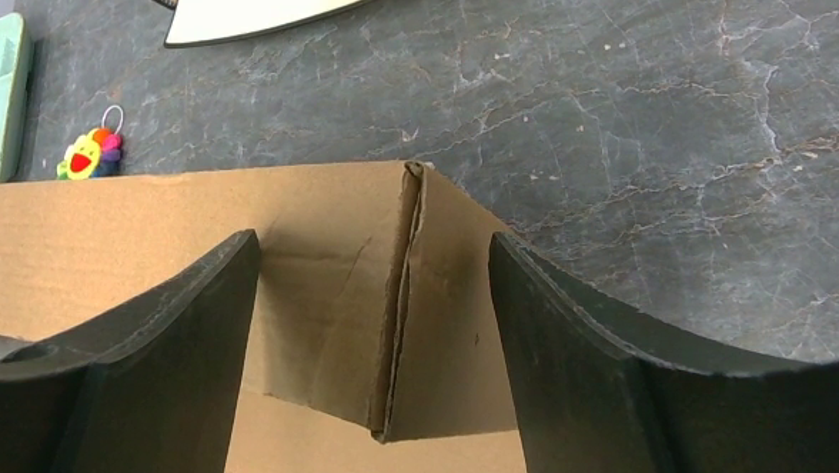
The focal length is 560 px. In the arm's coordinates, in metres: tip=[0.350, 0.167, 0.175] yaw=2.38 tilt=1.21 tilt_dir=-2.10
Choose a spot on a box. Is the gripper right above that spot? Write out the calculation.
Box: pixel (374, 336)
Where the gripper would land: (375, 245)
Offset right in the image ≈ 0.011 m
Offset up in the image ≈ -0.024 m
Image right, in the arm's axes = (cos(yaw), sin(yaw)) = (cos(2.38), sin(2.38)) = (-0.724, 0.690)
Image up, in the arm's axes = (-sin(yaw), cos(yaw)) = (-0.690, -0.724)
Move = offset right × image right + offset up × image up = 0.011 × (-0.724, 0.690) + (-0.024) × (-0.690, -0.724) = (0.009, 0.025) m
Goal = tip + move = (0.350, 0.167) + (0.009, 0.025) = (0.359, 0.192) m
Length of the move = √(0.009² + 0.025²) = 0.027 m
Lined up (within 0.02 m)? 0.027 ≥ 0.02, so no
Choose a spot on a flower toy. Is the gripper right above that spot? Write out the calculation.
Flower toy: pixel (94, 155)
Where the gripper would land: (375, 245)
Offset right in the image ≈ -0.387 m
Offset up in the image ≈ 0.128 m
Image right, in the arm's axes = (cos(yaw), sin(yaw)) = (cos(2.38), sin(2.38)) = (-0.724, 0.690)
Image up, in the arm's axes = (-sin(yaw), cos(yaw)) = (-0.690, -0.724)
Move = offset right × image right + offset up × image up = -0.387 × (-0.724, 0.690) + 0.128 × (-0.690, -0.724) = (0.192, -0.360) m
Goal = tip + move = (0.350, 0.167) + (0.192, -0.360) = (0.542, -0.193) m
Length of the move = √(0.192² + (-0.360)²) = 0.408 m
Lined up (within 0.02 m)? 0.408 ≥ 0.02, so no
